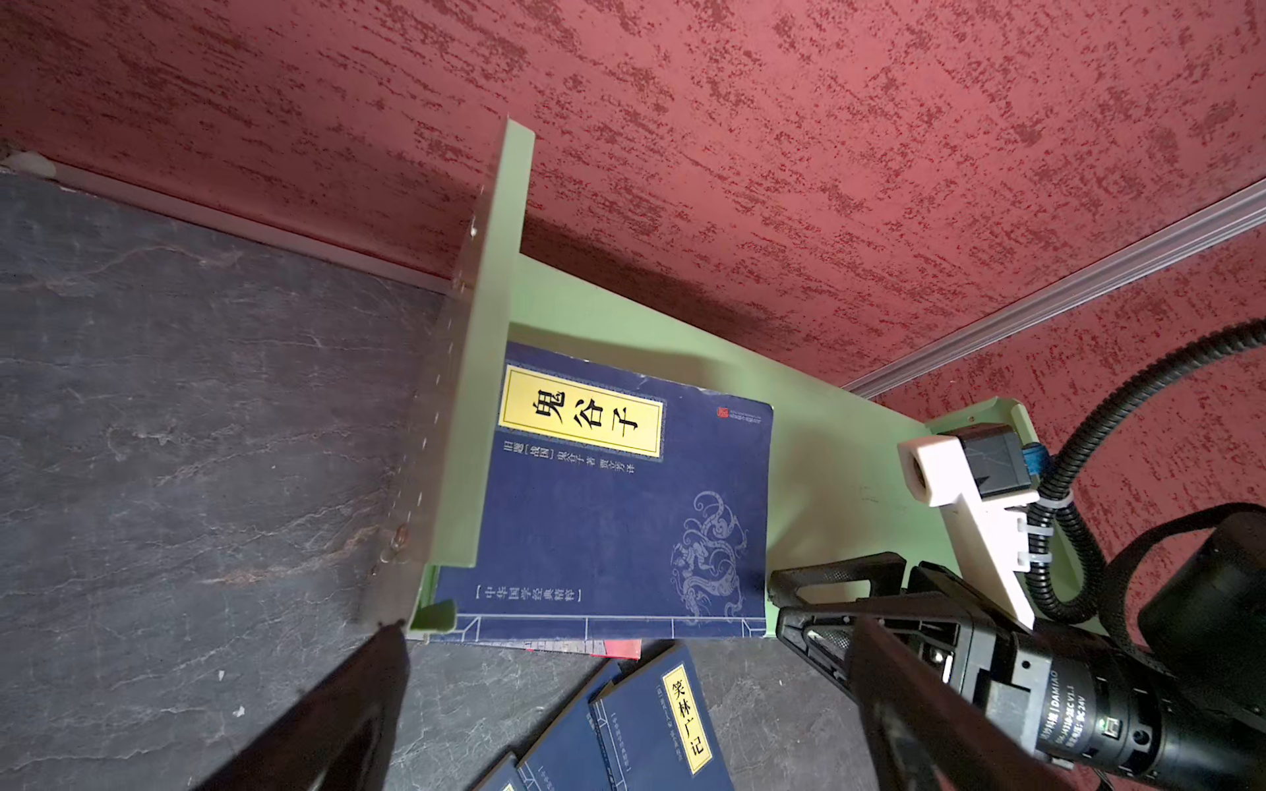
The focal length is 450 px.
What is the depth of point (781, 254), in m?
0.567
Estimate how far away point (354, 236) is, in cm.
51.2
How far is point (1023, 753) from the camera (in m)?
0.062
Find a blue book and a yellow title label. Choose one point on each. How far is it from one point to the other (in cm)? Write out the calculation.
Blue book: at (622, 534), depth ≈ 23.1 cm
Yellow title label: at (556, 407), depth ≈ 23.3 cm
Difference in the image plane ≈ 7.1 cm
Depth difference = 23.3 - 23.1 = 0.2 cm
Distance = sqrt(difference in the image plane^2 + depth difference^2) = sqrt(7.1^2 + 0.2^2) = 7.1 cm
